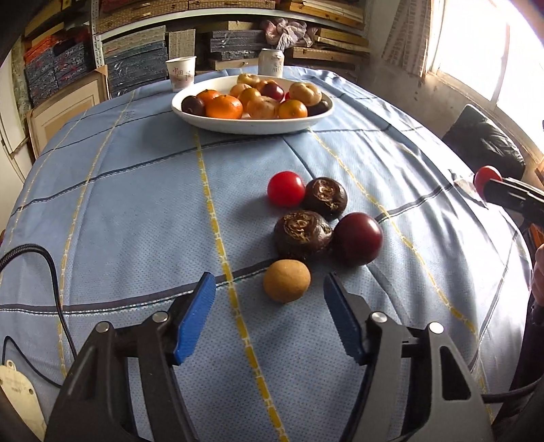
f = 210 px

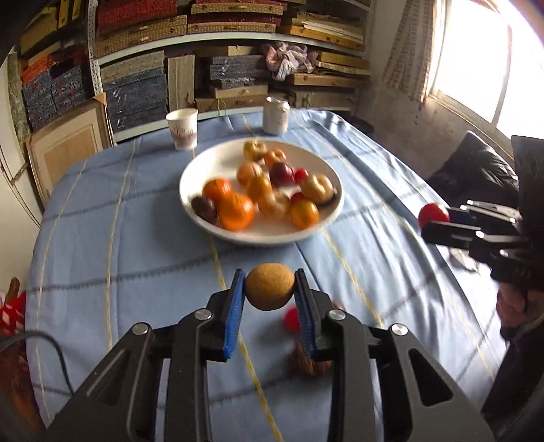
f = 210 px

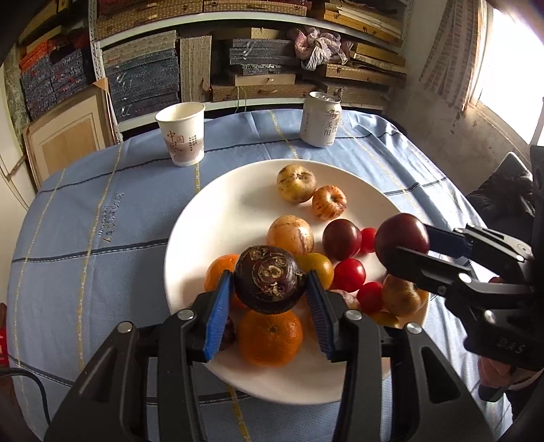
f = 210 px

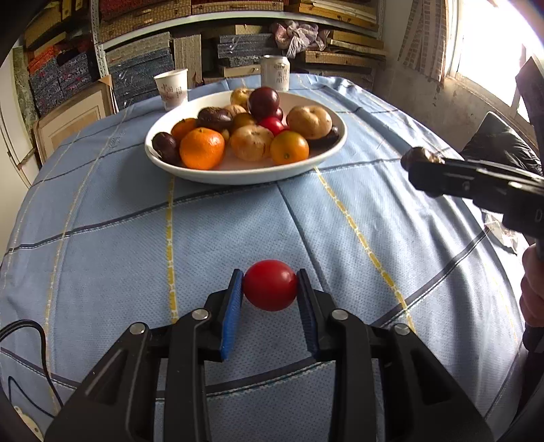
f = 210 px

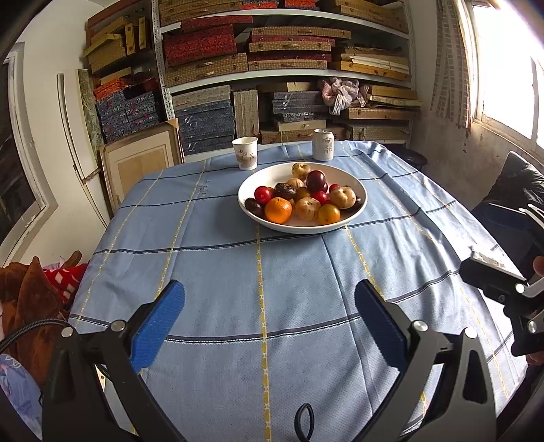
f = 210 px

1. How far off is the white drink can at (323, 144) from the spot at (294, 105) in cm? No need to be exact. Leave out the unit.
91
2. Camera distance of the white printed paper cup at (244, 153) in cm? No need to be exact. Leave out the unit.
54
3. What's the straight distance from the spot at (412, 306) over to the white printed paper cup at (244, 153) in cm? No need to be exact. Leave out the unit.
52
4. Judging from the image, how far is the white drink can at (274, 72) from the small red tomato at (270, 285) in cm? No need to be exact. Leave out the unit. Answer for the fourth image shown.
44
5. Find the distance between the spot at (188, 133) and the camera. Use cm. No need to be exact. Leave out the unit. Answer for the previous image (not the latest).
18
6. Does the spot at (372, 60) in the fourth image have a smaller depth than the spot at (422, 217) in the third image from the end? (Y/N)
N
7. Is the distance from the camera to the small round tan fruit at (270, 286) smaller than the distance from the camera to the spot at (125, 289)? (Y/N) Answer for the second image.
Y
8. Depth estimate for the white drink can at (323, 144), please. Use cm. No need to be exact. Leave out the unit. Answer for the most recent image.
55
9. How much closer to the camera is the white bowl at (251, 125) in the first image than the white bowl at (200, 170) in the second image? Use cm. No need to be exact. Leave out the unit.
13
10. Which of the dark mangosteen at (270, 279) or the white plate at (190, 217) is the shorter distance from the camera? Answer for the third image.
dark mangosteen
